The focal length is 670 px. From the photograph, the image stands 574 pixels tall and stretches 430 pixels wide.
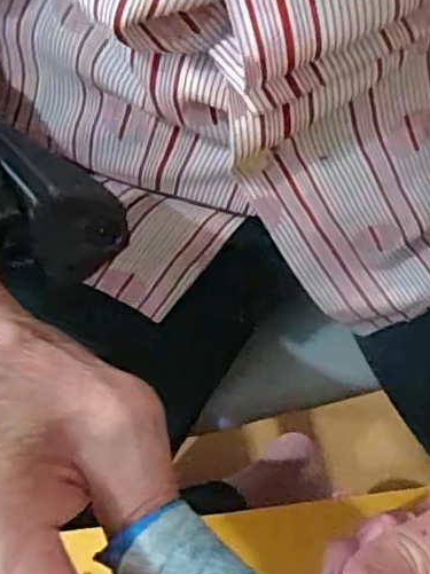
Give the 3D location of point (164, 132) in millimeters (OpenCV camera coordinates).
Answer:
(-20, -64, 296)

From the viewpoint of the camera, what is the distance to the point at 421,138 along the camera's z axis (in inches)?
11.02

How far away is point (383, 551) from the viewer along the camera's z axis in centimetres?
16.1

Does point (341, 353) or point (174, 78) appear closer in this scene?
point (174, 78)

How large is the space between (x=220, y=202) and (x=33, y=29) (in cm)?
10.1

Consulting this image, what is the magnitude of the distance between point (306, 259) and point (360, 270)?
2.9cm

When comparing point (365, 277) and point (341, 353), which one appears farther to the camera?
point (341, 353)

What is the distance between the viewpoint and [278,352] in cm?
41.3

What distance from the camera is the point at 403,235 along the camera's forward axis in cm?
30.3

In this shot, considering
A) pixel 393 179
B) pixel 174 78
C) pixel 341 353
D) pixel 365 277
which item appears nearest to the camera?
pixel 174 78

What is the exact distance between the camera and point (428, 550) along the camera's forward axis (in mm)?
162

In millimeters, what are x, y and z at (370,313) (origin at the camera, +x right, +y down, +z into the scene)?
(81, 14, 342)

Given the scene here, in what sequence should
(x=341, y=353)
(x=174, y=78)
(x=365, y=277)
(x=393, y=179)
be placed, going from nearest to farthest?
(x=174, y=78)
(x=393, y=179)
(x=365, y=277)
(x=341, y=353)

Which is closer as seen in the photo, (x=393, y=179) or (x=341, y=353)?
(x=393, y=179)

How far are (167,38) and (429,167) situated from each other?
0.401 ft

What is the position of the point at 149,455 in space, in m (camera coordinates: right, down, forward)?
(-0.016, 0.042, 0.164)

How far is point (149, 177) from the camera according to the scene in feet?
1.039

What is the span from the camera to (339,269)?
12.82 inches

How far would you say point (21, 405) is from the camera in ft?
0.517

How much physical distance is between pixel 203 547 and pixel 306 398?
268 millimetres

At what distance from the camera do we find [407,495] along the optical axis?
0.250 meters

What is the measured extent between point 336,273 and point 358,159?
0.065 metres
